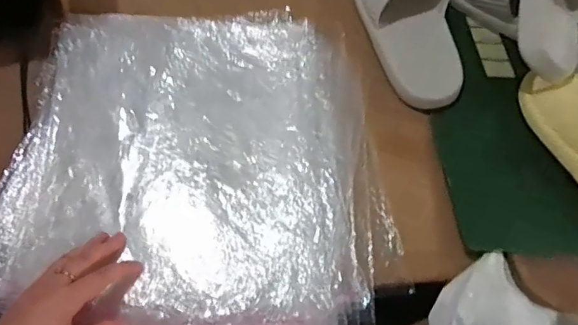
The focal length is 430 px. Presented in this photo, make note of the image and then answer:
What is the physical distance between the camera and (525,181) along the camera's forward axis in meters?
0.567

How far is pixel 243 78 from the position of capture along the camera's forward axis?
551 mm

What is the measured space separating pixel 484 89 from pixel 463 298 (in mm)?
296

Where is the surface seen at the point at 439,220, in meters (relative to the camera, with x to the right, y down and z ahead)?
(0.166, 0.066, 0.519)

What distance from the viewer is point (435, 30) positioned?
62.5 cm

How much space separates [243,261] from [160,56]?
0.942ft

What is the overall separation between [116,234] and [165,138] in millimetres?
126

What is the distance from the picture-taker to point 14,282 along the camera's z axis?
394mm

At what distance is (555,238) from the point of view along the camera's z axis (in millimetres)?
538

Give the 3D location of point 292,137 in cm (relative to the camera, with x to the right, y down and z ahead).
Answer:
(0.1, -2.9, 50.5)

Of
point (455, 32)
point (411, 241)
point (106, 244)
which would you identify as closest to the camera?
point (106, 244)

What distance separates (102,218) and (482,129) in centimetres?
48.7

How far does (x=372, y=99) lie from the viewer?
596mm

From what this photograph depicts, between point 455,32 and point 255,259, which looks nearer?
point 255,259

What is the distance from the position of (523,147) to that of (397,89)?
0.166 meters

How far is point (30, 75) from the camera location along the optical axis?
0.541 meters

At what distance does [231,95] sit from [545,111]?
15.09 inches

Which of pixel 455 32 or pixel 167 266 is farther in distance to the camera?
pixel 455 32

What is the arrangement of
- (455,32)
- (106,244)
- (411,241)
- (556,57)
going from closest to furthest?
(106,244) → (411,241) → (556,57) → (455,32)

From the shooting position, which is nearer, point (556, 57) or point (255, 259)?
point (255, 259)

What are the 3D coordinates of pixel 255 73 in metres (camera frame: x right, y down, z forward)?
(-0.046, -0.113, 0.552)

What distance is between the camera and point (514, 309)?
1.468ft

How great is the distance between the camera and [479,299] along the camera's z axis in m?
0.445
